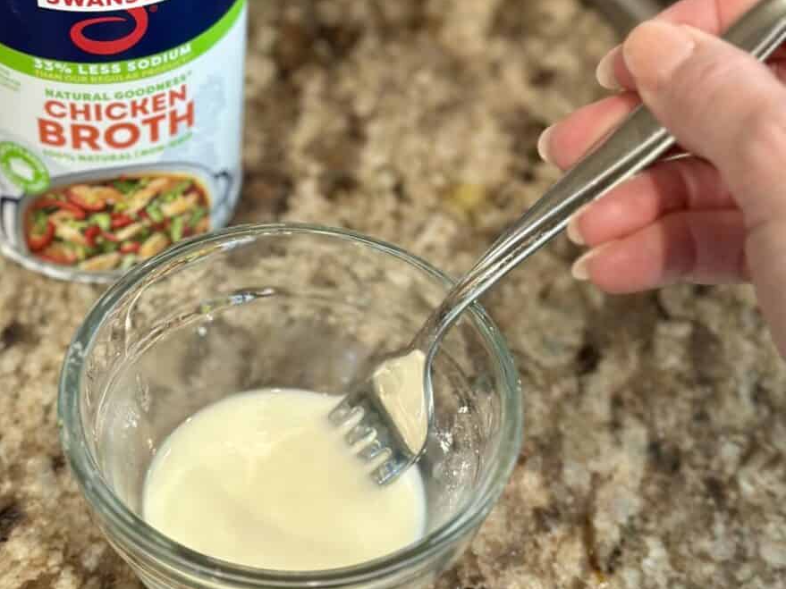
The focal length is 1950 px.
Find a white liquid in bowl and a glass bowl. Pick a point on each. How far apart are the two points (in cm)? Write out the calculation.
White liquid in bowl: at (278, 487), depth ≈ 47.0 cm
Glass bowl: at (289, 346), depth ≈ 50.9 cm
Difference in the image plane ≈ 3.2 cm
Depth difference = 50.9 − 47.0 = 3.9 cm
Total distance = √(difference in the image plane² + depth difference²) = √(3.2² + 3.9²) = 5.0 cm
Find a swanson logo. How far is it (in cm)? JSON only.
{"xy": [111, 3], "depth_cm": 45.8}
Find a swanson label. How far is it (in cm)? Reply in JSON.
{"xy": [98, 88], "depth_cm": 47.9}
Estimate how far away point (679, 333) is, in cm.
54.0
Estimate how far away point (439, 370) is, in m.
0.488
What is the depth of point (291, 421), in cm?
48.9
